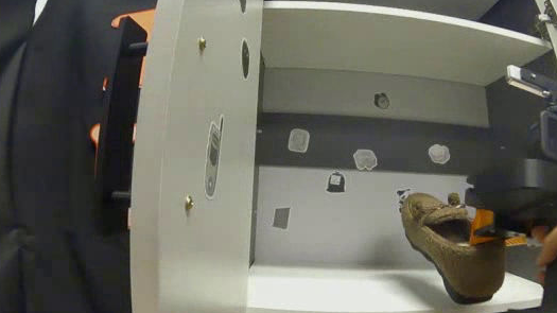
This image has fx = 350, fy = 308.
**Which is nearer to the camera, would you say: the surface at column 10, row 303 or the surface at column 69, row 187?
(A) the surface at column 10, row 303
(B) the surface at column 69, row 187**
A

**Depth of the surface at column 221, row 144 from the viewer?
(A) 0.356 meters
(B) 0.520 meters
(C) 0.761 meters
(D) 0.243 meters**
D

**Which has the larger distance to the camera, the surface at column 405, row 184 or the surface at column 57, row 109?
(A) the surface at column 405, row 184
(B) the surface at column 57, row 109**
B

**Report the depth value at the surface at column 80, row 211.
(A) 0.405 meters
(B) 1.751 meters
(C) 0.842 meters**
C

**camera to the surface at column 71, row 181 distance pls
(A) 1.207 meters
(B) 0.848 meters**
B

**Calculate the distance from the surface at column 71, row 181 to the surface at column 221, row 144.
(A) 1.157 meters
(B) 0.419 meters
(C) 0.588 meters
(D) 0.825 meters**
D

